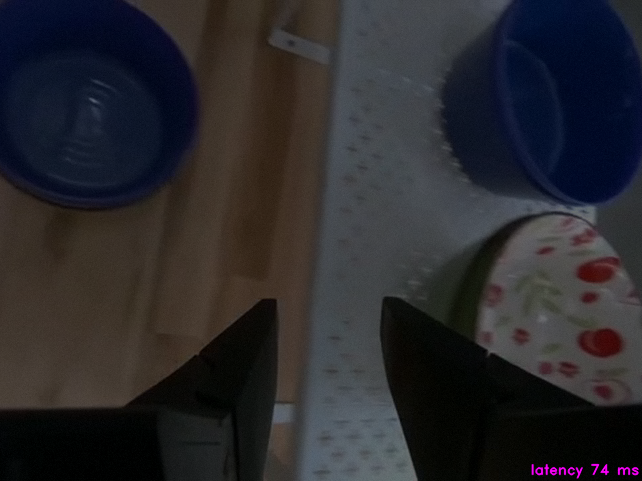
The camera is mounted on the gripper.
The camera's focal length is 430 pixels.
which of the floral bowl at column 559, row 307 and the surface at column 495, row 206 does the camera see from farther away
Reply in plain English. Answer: For the floral bowl at column 559, row 307 versus the surface at column 495, row 206, the deeper object is the surface at column 495, row 206.
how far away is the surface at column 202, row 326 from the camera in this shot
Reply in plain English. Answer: Judging by eye, the surface at column 202, row 326 is 12.5 inches from the camera.
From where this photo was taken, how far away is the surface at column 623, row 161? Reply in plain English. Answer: The range from the camera to the surface at column 623, row 161 is 10.0 inches.
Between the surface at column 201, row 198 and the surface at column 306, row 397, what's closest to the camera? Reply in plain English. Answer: Between the surface at column 306, row 397 and the surface at column 201, row 198, the nearer to the camera turns out to be the surface at column 306, row 397.
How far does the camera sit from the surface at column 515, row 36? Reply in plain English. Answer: Measured from the camera, the surface at column 515, row 36 is 10.5 inches away.
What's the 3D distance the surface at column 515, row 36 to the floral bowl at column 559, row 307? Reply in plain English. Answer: The straight-line distance between the surface at column 515, row 36 and the floral bowl at column 559, row 307 is 6.4 inches.
